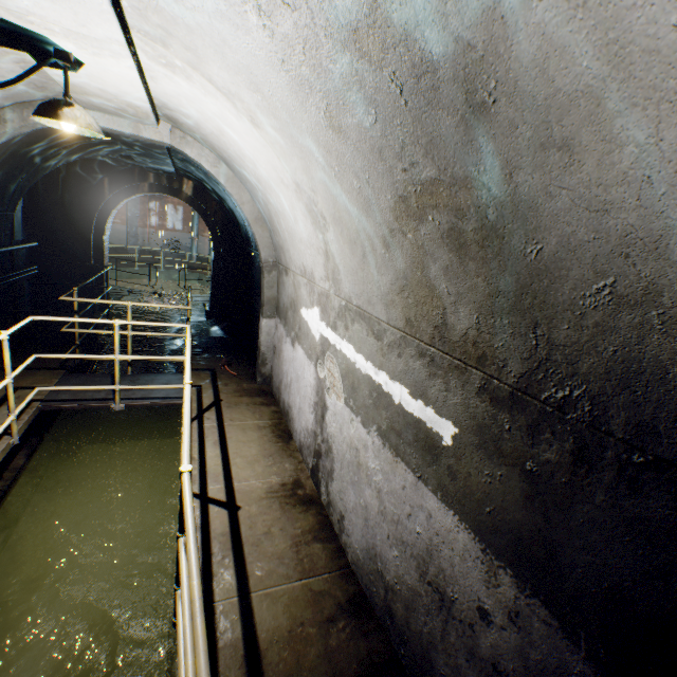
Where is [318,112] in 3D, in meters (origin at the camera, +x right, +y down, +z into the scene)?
(-0.10, -1.21, 1.81)

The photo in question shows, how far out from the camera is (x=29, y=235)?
8039mm

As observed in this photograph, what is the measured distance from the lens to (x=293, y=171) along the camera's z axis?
2.81m

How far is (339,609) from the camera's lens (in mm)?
2660

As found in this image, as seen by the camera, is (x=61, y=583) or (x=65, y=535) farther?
(x=65, y=535)

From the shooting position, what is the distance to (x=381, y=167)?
1.71 meters

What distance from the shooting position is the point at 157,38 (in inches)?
89.0

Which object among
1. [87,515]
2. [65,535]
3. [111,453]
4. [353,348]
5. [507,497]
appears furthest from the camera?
[111,453]

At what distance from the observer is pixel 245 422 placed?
16.3ft

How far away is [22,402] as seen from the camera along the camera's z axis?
4.09 metres

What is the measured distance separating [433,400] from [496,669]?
1380 mm

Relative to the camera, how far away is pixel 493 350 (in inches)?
63.1

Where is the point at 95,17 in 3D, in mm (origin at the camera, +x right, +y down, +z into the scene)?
(-1424, -1883, 1985)

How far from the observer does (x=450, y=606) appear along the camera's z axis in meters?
2.01

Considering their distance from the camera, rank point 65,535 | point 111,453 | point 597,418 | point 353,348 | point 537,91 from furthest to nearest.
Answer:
point 111,453 > point 65,535 > point 353,348 > point 597,418 > point 537,91

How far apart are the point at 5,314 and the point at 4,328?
0.86 feet

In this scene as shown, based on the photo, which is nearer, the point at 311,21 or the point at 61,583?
the point at 311,21

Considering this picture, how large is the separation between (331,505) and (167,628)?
187cm

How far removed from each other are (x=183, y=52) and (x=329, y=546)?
4.11 meters

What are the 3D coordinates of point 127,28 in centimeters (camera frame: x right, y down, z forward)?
(-140, -205, 224)

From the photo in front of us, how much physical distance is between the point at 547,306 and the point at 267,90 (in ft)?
6.55

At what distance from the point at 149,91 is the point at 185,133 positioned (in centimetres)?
126

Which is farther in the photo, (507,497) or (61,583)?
(61,583)
